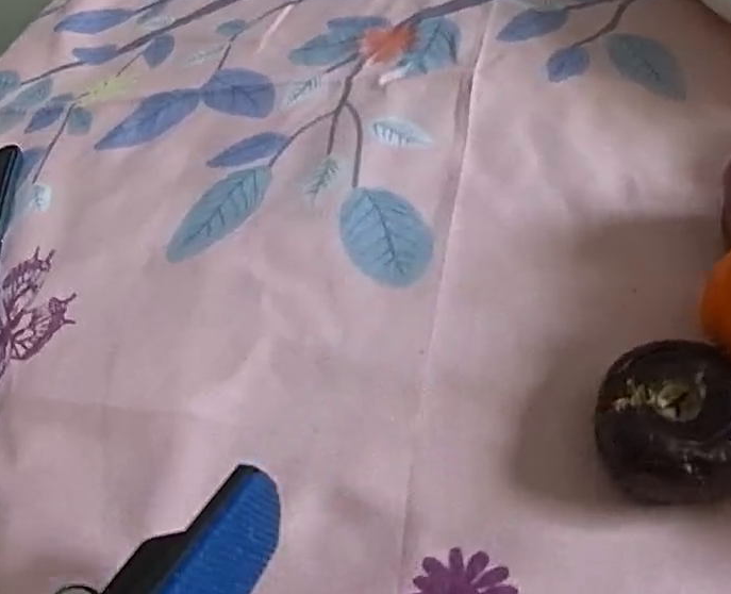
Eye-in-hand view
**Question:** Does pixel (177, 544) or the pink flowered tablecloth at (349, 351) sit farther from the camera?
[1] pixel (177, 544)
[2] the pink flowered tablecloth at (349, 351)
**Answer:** 2

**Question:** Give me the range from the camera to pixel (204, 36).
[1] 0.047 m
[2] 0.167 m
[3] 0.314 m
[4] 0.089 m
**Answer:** 3

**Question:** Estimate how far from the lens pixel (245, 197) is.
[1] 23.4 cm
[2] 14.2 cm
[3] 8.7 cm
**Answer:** 1

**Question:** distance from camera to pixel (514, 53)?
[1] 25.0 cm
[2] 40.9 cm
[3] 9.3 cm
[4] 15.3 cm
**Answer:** 1

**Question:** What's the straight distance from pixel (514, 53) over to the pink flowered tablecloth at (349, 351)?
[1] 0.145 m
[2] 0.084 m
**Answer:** 1

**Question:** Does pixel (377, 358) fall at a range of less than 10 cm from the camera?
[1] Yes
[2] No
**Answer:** 2

